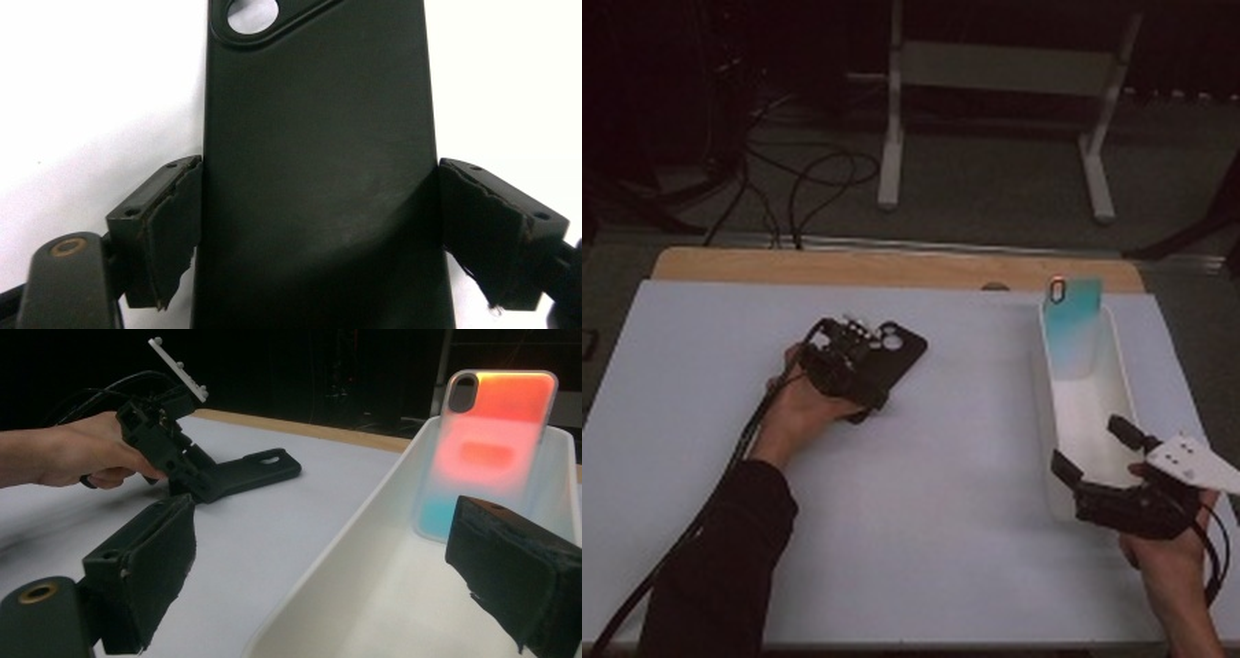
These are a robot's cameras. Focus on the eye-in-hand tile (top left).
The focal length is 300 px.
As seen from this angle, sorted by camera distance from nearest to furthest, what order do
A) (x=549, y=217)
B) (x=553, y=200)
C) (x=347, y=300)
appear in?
(x=549, y=217), (x=347, y=300), (x=553, y=200)

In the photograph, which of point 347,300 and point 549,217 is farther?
point 347,300

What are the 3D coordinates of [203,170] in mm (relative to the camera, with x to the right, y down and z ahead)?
(-28, 2, 98)

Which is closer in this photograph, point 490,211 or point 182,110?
point 490,211

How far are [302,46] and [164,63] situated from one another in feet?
0.203

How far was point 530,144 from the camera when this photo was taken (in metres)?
0.119

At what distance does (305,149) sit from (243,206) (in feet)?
0.089

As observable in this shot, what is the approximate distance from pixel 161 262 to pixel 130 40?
10.2 cm

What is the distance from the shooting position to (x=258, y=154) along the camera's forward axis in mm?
98

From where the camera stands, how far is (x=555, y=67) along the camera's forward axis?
12.4 cm

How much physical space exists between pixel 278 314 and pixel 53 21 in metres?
0.150

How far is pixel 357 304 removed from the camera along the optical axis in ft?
0.294

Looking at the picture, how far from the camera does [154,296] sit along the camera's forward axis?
0.069 m

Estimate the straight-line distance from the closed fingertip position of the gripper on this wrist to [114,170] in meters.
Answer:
0.081

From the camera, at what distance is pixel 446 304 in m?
0.089

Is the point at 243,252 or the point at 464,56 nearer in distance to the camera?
the point at 243,252

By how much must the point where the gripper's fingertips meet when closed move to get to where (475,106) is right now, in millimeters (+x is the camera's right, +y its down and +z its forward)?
(66, -31, 9)

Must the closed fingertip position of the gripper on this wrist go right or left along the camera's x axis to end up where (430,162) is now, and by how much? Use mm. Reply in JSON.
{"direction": "right", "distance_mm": 34}

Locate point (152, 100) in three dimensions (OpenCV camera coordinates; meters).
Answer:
(-0.057, -0.026, 0.122)

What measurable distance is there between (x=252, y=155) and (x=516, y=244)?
0.074m

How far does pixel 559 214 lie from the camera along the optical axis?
6.4cm

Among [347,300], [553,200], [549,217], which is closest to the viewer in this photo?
[549,217]

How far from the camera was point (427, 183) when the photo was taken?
94 millimetres

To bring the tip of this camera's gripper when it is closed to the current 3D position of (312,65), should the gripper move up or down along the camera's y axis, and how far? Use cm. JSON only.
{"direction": "up", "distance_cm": 4.0}

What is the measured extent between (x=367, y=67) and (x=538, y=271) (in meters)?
0.072

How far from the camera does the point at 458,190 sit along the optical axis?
0.084 m

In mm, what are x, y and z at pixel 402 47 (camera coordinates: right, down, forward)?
(38, -40, 101)
